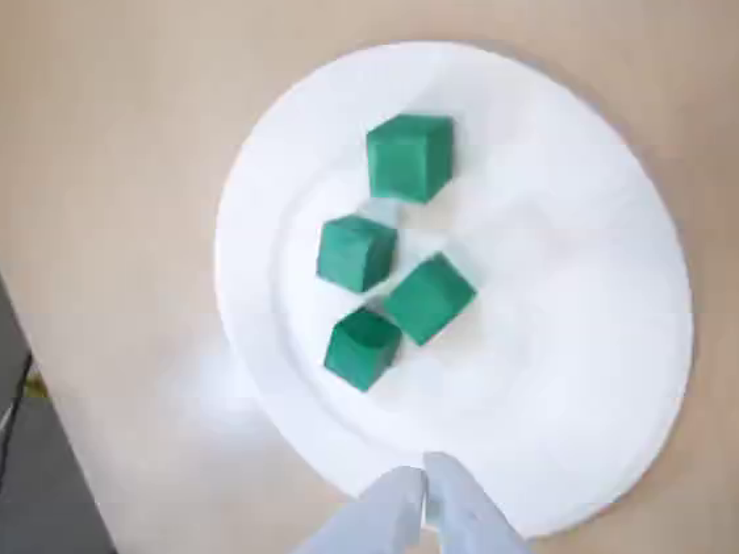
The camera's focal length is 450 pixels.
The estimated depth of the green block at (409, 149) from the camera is 15.6 centimetres.
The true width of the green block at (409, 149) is 3.1 centimetres.
